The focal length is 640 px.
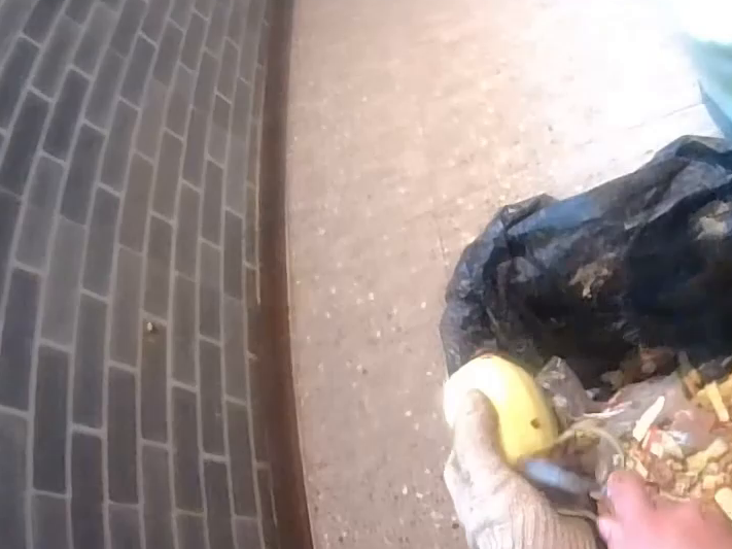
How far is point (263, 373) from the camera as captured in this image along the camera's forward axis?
1.07m

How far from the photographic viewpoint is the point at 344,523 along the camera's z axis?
0.97 metres

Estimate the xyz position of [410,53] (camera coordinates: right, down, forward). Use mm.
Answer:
(75, -489, 1348)

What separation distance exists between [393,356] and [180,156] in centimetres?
54.6

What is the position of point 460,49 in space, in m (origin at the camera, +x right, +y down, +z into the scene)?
(0.171, -0.471, 1.256)

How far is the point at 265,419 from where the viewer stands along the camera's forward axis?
1026mm

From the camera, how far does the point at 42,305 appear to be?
0.77 metres

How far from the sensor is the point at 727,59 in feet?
2.26

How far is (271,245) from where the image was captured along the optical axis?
4.136 ft

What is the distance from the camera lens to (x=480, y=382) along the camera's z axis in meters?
0.37

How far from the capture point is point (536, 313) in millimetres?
666

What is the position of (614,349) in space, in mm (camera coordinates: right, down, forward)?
(317, 93, 762)

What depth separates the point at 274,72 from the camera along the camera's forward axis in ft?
5.15
